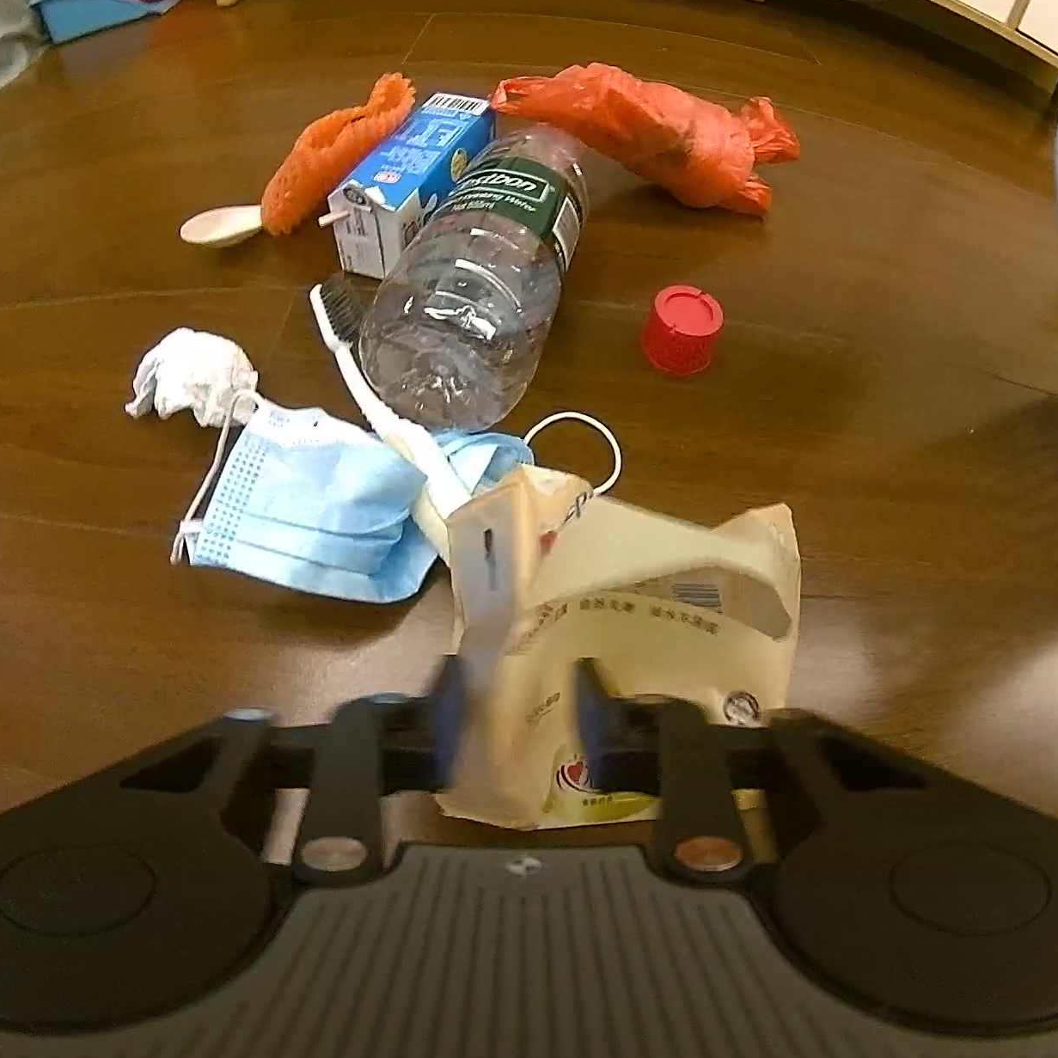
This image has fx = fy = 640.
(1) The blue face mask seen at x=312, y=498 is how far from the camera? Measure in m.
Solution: 0.194
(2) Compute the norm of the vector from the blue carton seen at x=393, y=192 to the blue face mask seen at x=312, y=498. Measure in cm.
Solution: 16.3
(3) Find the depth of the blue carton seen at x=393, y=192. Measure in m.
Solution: 0.268
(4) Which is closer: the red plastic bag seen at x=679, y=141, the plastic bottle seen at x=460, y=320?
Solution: plastic bottle
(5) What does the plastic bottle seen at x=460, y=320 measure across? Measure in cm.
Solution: 6.0
